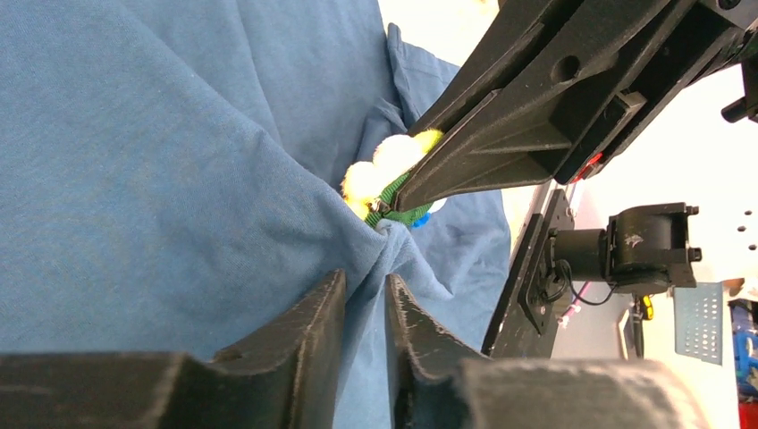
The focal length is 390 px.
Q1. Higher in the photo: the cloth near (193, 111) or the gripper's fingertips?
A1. the cloth near (193, 111)

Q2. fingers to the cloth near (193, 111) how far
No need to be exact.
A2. ~97 millimetres

